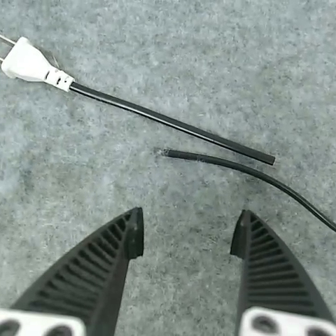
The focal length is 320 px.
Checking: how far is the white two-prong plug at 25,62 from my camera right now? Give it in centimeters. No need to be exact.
about 19 cm
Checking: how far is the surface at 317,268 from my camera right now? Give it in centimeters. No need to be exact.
about 18 cm
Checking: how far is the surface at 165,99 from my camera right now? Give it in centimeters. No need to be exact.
about 20 cm
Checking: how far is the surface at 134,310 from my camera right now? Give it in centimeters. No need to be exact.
about 17 cm
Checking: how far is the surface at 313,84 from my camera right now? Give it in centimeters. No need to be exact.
about 21 cm
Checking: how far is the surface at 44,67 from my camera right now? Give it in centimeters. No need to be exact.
about 19 cm
